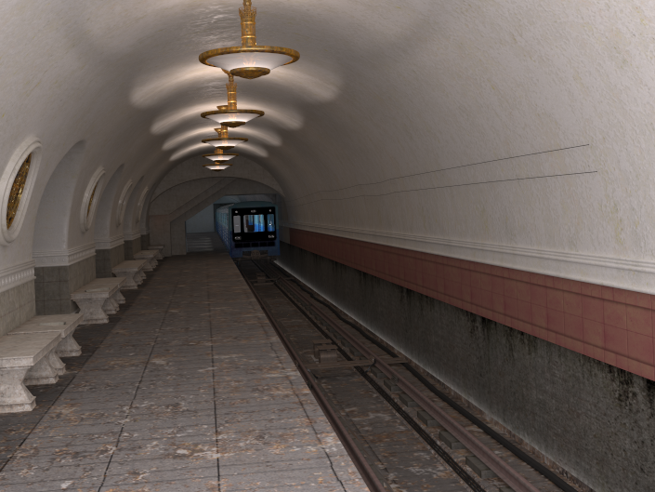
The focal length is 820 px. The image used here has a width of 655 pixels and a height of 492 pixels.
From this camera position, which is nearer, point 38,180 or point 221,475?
point 221,475

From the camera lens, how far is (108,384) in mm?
8622

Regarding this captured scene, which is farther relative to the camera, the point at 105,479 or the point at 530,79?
the point at 530,79

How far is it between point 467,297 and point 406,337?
407cm

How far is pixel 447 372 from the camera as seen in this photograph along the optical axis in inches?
488

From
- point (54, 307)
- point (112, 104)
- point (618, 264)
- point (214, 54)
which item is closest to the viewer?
point (618, 264)

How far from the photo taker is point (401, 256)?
1442cm

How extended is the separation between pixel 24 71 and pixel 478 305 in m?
6.10

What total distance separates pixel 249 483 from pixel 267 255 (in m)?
31.7

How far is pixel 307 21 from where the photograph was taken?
9541 mm

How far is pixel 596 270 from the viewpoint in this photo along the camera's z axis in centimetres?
723

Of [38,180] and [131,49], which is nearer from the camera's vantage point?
[131,49]

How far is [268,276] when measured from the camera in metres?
34.7

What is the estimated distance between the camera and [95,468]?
229 inches

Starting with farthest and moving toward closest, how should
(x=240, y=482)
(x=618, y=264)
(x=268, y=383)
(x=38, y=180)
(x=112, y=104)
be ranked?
(x=112, y=104), (x=38, y=180), (x=268, y=383), (x=618, y=264), (x=240, y=482)

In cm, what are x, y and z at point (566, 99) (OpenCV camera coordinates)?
(200, -122, 684)

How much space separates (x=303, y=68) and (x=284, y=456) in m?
7.58

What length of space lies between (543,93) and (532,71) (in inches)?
9.2

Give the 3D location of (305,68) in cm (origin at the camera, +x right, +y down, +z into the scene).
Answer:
(-33, -266, 1221)

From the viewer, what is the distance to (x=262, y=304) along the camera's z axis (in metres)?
22.2

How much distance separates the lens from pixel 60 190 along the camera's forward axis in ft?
42.9

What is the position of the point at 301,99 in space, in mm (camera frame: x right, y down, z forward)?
(-474, -2668, 14857)

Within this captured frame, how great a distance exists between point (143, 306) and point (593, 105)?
36.1 feet
